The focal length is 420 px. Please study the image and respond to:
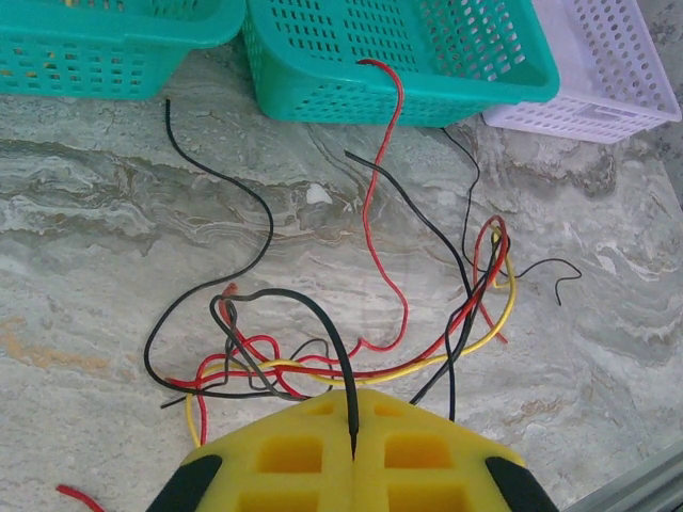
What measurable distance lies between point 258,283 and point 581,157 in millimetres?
449

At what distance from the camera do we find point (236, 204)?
0.981ft

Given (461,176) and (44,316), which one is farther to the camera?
(461,176)

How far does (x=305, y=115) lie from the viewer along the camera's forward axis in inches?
12.82

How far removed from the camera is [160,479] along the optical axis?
0.761 feet

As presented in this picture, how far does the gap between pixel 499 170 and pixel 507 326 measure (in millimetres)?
168

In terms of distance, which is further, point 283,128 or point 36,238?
point 283,128

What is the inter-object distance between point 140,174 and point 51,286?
0.09 metres

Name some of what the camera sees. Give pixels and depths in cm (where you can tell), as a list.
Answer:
- black cable (339,357)
- marble table (96,245): 25.1 cm

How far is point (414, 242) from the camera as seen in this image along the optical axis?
363 mm

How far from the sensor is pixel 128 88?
26.2 centimetres

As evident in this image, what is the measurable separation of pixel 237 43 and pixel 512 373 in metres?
0.37

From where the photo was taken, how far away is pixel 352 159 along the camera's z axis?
0.36 meters

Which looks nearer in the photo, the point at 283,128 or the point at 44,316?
the point at 44,316

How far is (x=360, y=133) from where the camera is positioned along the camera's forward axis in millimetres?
370

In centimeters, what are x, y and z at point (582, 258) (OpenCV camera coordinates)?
(26.3, 0.2, 46.4)

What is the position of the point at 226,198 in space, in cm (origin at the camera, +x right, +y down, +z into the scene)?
(-8.5, -4.1, 29.7)

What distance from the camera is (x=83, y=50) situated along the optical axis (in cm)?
20.7
